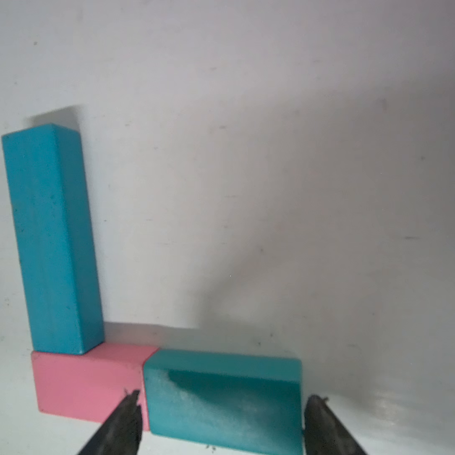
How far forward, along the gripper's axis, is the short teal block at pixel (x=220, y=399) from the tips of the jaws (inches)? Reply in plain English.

The forward distance from the fingertips along the approach axis to the short teal block at pixel (x=220, y=399) is 0.3in.

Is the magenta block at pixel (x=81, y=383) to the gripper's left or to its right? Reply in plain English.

With respect to the fingers, the magenta block at pixel (x=81, y=383) is located on the left.

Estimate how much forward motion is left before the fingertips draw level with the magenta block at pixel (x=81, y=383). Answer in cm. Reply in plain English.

Counting only the direction the gripper points, the magenta block at pixel (x=81, y=383) is ahead of the jaw tips by 2.2cm.

